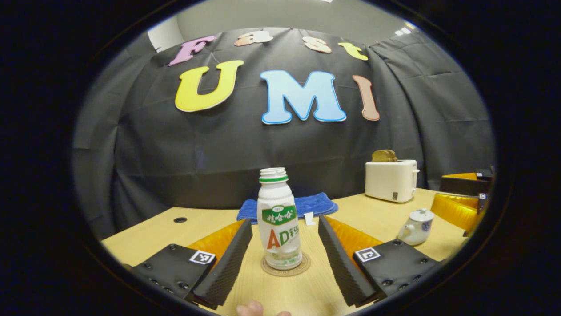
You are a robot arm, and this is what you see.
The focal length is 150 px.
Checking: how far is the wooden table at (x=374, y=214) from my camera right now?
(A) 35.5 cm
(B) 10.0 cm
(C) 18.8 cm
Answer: (A)
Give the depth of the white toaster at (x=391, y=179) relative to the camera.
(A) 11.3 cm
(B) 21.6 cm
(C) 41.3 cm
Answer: (C)
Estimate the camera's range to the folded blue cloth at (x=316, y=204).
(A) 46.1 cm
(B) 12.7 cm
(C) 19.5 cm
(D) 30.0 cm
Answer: (A)
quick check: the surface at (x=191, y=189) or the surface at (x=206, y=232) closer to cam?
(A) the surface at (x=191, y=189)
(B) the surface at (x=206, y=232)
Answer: (B)
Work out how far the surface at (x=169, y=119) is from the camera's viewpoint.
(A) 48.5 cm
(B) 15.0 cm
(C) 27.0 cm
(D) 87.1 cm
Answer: (A)
